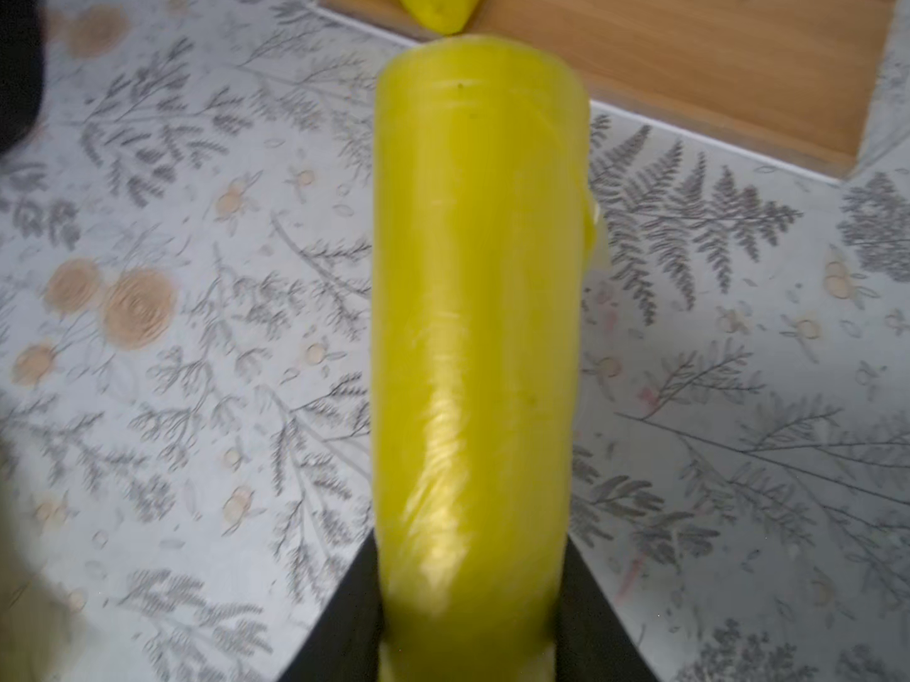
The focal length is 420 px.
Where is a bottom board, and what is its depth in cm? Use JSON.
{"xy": [684, 14], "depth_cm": 21.6}
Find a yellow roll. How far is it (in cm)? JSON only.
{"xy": [477, 319], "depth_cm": 7.0}
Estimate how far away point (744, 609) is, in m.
0.159
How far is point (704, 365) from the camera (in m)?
0.183
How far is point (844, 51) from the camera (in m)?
0.202
